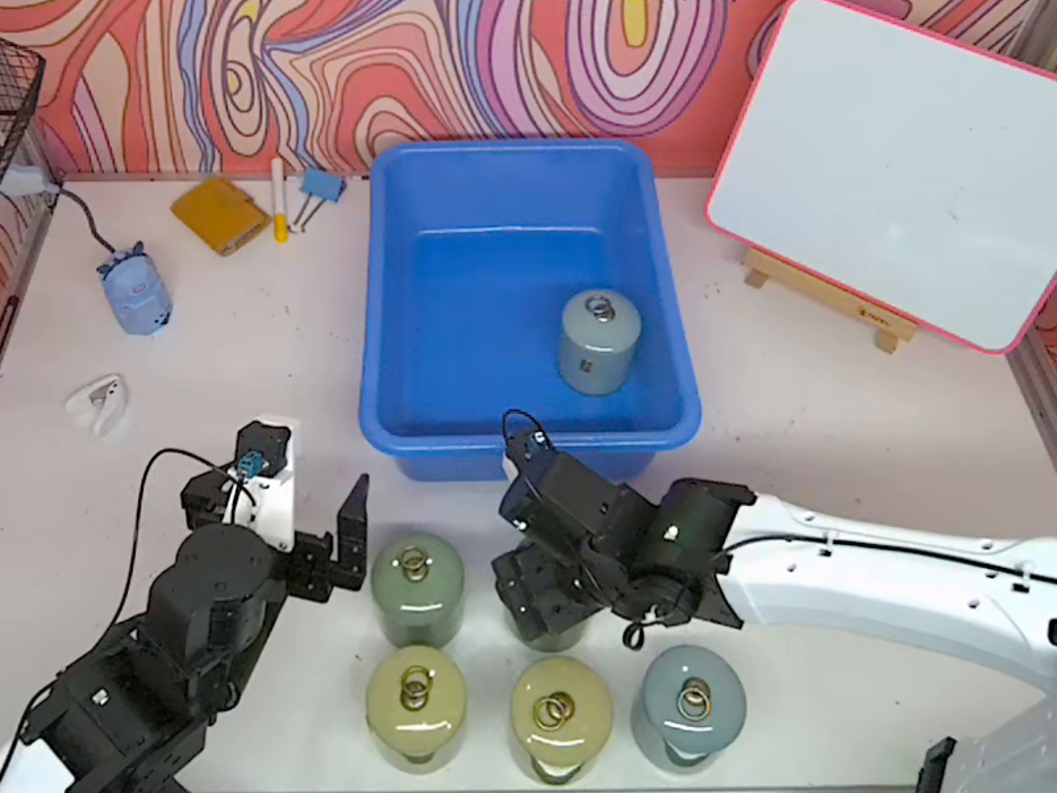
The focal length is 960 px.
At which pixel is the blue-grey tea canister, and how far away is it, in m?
(690, 702), 0.740 m
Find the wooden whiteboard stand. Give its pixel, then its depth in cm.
(893, 335), 102.6 cm
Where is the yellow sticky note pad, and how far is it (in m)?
(217, 210), 1.181 m
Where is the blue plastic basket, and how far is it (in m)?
(473, 256), 1.176 m
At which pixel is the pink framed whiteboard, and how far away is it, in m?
(953, 211), 0.974 m
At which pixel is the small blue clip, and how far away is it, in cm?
(324, 187), 121.2 cm
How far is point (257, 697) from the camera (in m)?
0.833
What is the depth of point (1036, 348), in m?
1.119
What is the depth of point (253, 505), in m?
0.650
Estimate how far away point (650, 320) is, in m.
0.975
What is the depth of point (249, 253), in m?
1.149
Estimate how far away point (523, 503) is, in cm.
64.0
